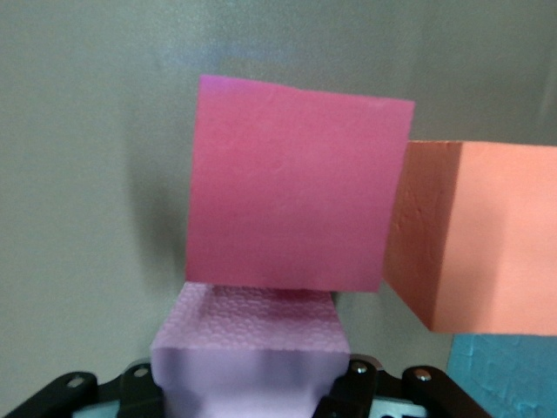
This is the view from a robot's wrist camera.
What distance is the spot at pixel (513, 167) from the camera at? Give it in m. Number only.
0.100

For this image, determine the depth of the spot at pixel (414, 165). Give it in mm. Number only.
130

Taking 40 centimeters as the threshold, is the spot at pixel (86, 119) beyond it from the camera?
No.

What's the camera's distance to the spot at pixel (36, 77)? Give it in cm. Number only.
14.1

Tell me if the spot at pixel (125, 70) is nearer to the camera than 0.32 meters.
Yes.

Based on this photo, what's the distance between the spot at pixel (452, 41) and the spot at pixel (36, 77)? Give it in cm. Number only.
18.0

